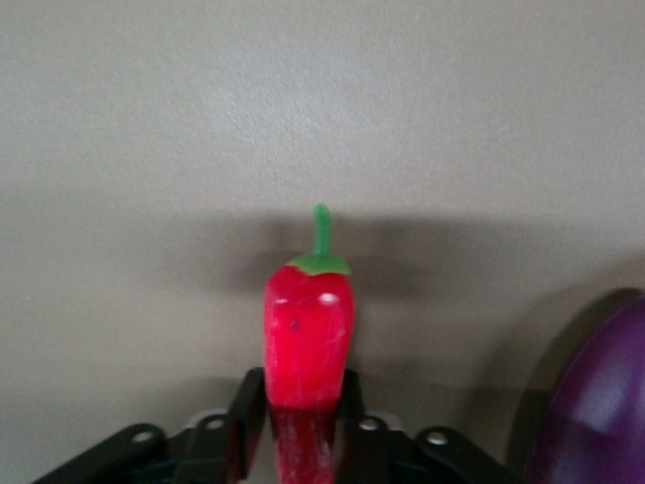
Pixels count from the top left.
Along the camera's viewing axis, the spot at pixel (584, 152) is 14.0 cm out.
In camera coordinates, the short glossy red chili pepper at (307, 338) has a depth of 11.8 cm.
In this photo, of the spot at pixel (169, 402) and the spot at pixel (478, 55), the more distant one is the spot at pixel (169, 402).
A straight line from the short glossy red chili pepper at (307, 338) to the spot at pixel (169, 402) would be 8.5 cm long.
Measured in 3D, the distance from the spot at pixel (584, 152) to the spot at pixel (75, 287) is 20.3 cm.
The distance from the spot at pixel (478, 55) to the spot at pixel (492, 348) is 10.9 cm.
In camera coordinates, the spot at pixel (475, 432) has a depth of 16.0 cm.
